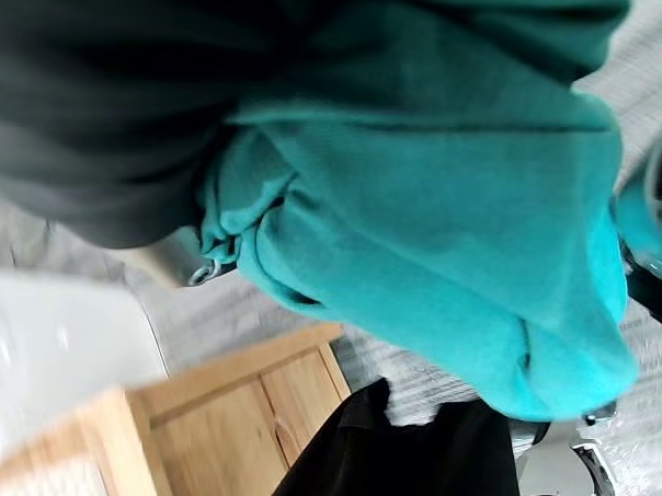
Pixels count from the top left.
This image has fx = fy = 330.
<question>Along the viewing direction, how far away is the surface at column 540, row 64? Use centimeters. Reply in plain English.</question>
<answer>The z-distance from the camera to the surface at column 540, row 64 is 7.0 centimeters.</answer>
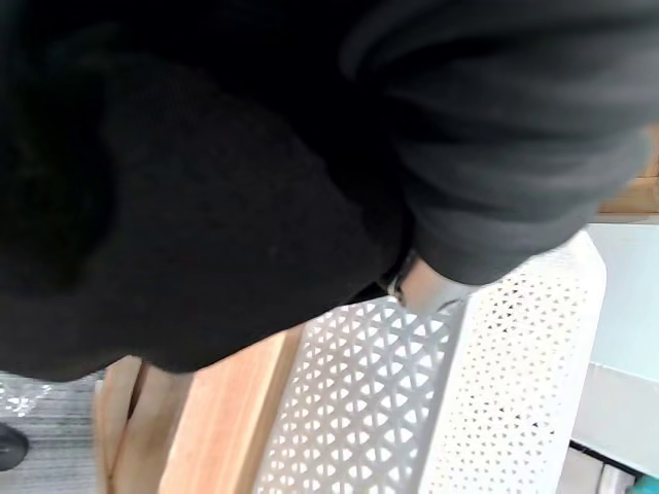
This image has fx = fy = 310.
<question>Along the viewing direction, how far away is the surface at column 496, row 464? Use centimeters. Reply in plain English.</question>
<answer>The z-distance from the camera to the surface at column 496, row 464 is 28.0 centimeters.</answer>
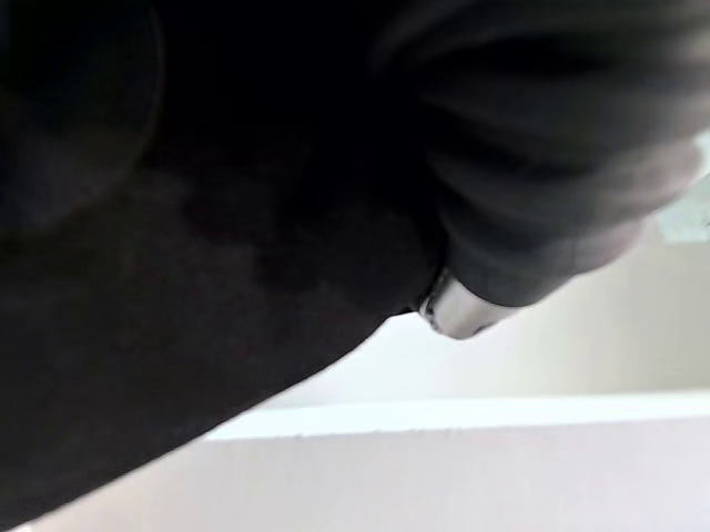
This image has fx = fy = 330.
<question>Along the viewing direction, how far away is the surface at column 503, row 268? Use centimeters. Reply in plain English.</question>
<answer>The z-distance from the camera to the surface at column 503, row 268 is 7.6 centimeters.</answer>
